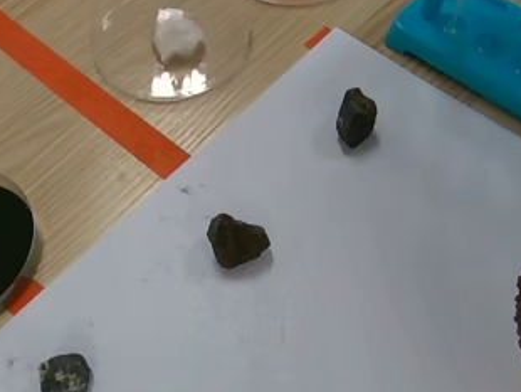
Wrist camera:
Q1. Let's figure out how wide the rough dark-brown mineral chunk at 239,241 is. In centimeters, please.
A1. roughly 2.4 centimeters

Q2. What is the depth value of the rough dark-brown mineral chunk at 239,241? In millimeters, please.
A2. roughly 300 millimeters

